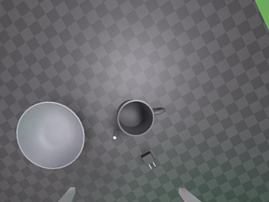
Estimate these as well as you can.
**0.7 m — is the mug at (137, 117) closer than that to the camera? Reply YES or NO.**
YES

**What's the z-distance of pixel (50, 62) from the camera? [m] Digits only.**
0.394

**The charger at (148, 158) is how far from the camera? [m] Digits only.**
0.410

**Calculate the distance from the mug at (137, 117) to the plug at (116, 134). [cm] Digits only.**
7.4

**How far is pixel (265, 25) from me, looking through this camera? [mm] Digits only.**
466

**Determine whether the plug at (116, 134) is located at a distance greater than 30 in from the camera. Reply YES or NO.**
NO

